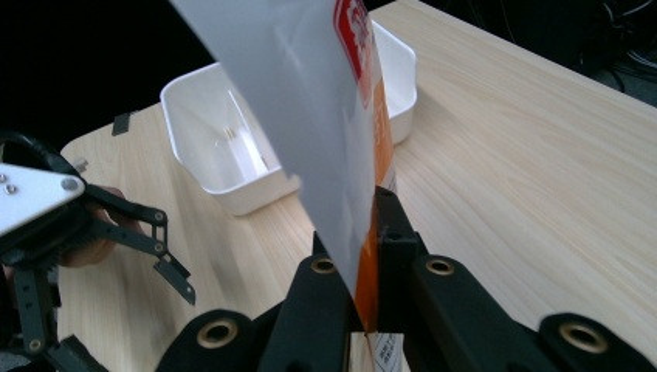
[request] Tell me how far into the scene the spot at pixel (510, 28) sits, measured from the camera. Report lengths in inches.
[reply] 49.5
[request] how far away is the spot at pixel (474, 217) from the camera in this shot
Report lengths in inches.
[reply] 11.6
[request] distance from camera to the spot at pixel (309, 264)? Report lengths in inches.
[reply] 2.9
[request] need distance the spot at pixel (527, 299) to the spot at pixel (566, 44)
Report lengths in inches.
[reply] 50.4
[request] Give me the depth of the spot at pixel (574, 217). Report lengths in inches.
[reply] 11.0
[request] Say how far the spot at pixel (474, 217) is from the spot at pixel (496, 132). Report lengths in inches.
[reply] 4.5
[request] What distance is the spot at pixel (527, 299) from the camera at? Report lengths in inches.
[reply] 9.7
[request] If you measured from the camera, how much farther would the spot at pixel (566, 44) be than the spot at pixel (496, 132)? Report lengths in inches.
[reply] 31.8
